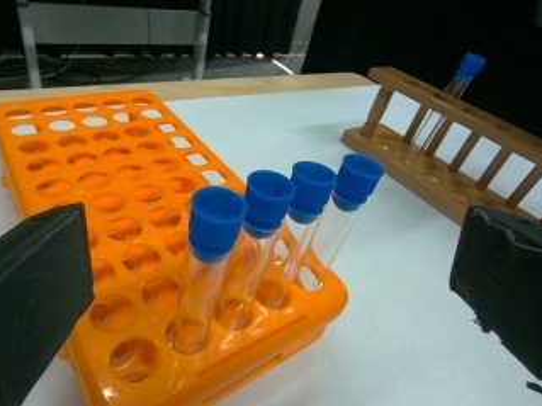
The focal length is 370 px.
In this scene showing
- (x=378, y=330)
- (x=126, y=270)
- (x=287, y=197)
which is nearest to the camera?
(x=287, y=197)

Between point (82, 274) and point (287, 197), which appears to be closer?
point (82, 274)

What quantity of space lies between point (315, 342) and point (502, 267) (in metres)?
0.158

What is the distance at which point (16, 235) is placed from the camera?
0.207ft

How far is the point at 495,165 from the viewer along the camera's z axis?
367mm

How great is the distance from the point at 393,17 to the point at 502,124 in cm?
107.4

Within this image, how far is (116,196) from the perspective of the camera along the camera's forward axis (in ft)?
0.663

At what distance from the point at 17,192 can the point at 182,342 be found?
126 millimetres

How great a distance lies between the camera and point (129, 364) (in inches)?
5.37

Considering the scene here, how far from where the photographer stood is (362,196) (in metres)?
0.149

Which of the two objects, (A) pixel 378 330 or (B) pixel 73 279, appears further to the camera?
(A) pixel 378 330

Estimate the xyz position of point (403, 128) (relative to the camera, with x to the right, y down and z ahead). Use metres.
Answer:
(0.172, -0.098, 0.502)

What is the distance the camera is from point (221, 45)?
2315 mm

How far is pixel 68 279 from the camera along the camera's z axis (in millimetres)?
71

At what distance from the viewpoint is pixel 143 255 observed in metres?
0.177

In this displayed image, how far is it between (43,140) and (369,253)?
0.799 ft

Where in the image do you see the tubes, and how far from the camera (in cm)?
(264,221), 12.3 cm

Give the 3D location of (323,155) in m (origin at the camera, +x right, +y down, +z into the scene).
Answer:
(0.054, -0.050, 0.395)
